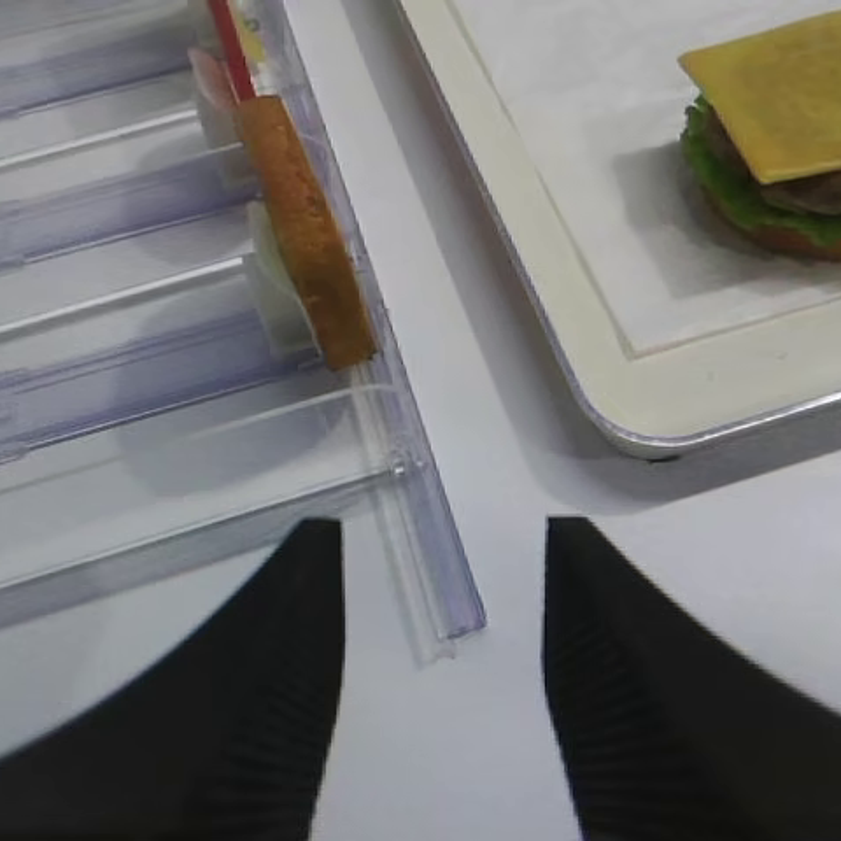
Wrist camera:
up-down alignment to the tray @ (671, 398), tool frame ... Down by 2.0 inches
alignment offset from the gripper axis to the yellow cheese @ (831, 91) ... Right by 6.0 inches; up by 2.1 inches
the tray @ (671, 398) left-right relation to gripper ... Right
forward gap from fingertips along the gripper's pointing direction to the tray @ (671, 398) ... 7.5 inches
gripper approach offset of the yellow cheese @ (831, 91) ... 9.7 inches
